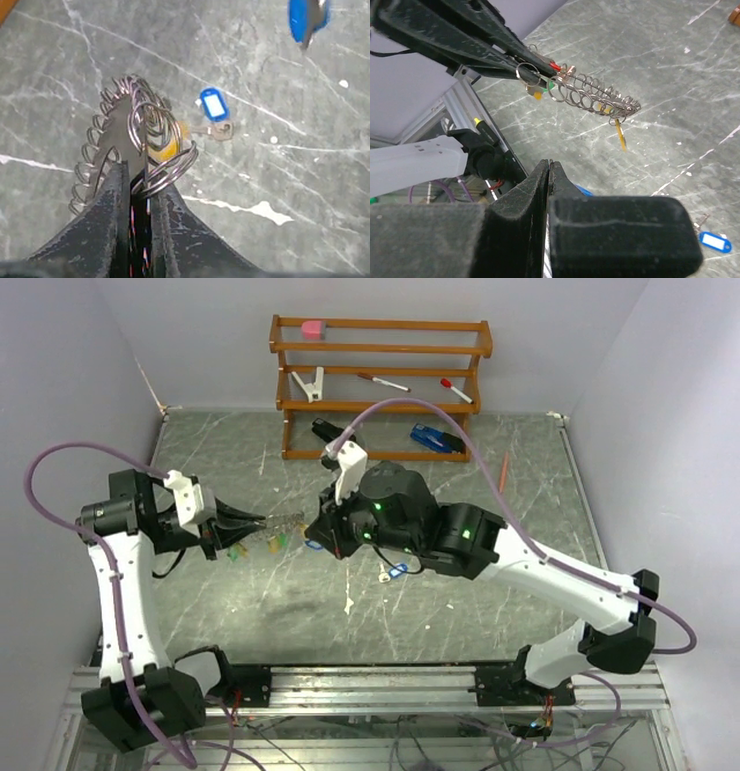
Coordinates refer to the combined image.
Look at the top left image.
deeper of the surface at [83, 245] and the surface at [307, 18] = surface at [307, 18]
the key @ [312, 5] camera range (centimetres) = 16.5
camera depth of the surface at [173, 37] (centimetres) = 60.0
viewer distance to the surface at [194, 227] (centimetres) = 10.1
